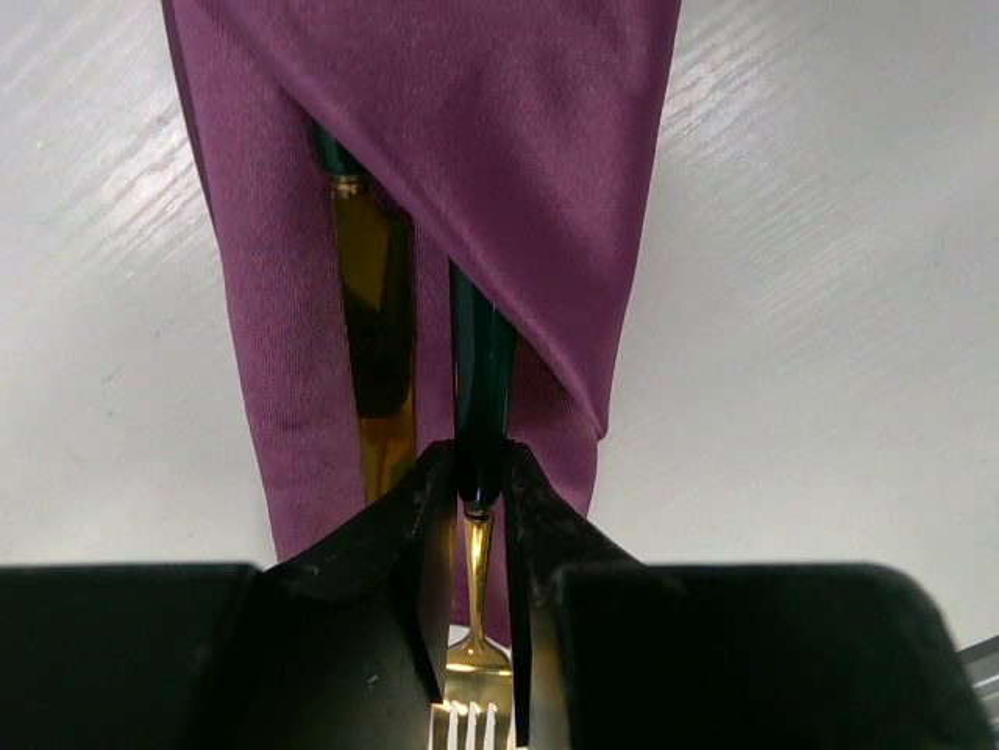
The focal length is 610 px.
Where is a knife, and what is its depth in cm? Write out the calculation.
Pixel: (376, 299)
Opposite edges: (345, 315), (413, 306)
Size in pixels = √((413 − 345)² + (315 − 306)²) = 69 px
Real size ≈ 1.5 cm
Depth = focal length × real size / size in pixels = 610 × 1.5 / 69 = 13.3 cm
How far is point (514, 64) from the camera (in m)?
0.101
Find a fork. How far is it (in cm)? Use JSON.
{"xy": [479, 377], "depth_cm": 12.8}
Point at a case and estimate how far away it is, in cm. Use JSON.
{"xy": [531, 174], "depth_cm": 11.2}
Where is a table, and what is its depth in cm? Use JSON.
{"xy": [812, 313], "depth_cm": 15.8}
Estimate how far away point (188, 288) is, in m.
0.136
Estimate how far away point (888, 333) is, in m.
0.165
